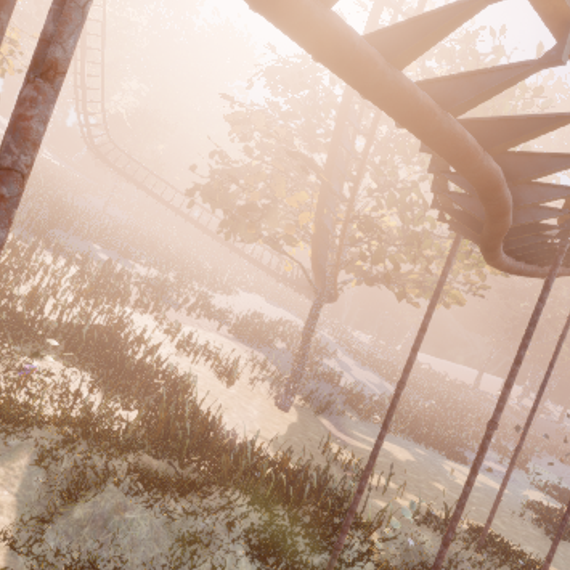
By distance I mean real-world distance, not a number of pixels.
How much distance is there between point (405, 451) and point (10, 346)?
69.5 ft

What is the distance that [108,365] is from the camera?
1913 cm

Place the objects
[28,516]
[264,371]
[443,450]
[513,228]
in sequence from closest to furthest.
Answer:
[513,228] → [28,516] → [264,371] → [443,450]

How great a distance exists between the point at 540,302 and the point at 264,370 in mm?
18348

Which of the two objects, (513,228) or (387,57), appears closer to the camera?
(387,57)

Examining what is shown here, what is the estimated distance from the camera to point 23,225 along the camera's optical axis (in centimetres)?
3078

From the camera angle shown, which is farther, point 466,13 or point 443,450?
point 443,450

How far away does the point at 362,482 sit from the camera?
1175 centimetres

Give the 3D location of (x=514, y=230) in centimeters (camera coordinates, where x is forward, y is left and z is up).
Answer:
(901, -389, 91)

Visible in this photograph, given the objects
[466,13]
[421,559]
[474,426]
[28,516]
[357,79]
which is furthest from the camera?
[474,426]

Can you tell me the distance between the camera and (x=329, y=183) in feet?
64.7

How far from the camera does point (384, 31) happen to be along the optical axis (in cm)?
487

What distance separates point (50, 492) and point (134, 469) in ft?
6.20

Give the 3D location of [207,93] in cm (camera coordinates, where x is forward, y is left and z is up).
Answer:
(7660, 1158, 2797)

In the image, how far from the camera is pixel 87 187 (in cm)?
6187

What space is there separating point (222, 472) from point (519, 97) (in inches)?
726

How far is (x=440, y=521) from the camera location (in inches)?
751

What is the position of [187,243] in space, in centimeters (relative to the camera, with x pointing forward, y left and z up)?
(6589, 1278, 522)

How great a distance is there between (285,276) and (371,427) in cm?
1466

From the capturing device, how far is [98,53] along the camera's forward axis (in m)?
56.0

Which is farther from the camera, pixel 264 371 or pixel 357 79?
pixel 264 371

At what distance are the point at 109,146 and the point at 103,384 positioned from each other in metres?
43.1

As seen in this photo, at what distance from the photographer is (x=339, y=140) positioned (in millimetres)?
18463
